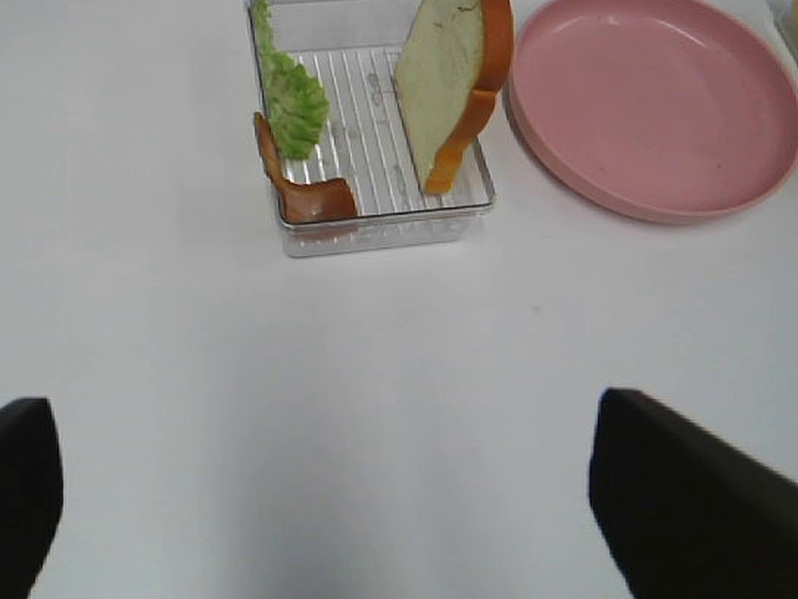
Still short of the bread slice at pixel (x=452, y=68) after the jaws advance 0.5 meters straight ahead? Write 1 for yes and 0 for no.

0

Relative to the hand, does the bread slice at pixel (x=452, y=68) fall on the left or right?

right

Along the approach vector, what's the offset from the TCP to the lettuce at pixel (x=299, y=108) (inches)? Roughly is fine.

16

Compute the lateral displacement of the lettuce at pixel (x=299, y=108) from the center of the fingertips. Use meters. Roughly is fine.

left 0.01

